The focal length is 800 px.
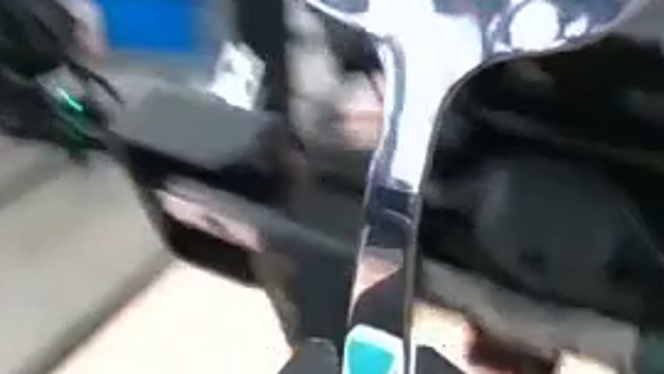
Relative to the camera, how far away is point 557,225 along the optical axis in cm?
15.3

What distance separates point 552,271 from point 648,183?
24 mm

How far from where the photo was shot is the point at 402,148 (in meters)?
0.108

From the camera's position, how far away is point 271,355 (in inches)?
18.28

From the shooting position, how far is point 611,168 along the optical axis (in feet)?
0.499

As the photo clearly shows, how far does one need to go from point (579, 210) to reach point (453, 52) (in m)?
0.053

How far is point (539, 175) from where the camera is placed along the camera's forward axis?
0.511ft

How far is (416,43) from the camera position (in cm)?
11.7

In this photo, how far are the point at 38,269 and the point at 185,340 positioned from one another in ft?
6.506

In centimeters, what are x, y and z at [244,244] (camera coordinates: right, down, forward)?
(-1.9, 1.3, 17.5)

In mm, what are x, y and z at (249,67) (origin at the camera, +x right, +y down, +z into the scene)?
(-64, -90, 617)

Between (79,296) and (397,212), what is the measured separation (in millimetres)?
2202

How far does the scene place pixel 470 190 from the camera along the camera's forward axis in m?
0.157

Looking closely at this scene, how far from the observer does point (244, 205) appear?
16.9 cm

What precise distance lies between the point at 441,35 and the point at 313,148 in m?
0.057

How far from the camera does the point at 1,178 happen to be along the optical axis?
2.905m

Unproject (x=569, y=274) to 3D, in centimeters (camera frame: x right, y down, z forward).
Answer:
(4.5, 1.7, 15.2)
